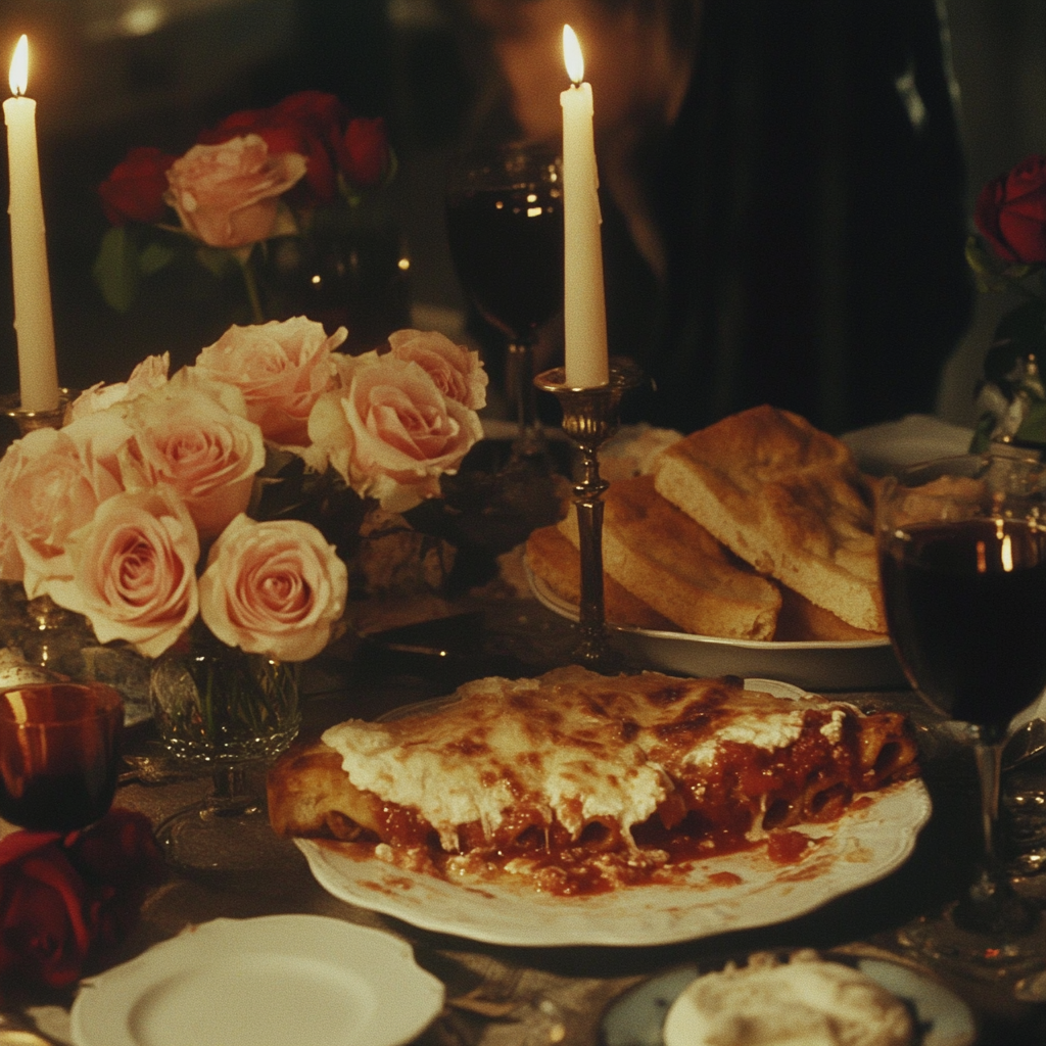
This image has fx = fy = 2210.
The wine glass at <512, 255> lies at a distance from the serving dish at <646, 904> of about 54.0 cm.
The brass candlestick holder at <590, 487> lies at a distance from the lasagna slice at <588, 776> of about 18.8 cm.
Point <560, 581> lies at a distance from the lit candle at <581, 229> of about 21.6 cm.
Point <181, 684> lies at a distance from point <802, 771> of about 28.0 cm.
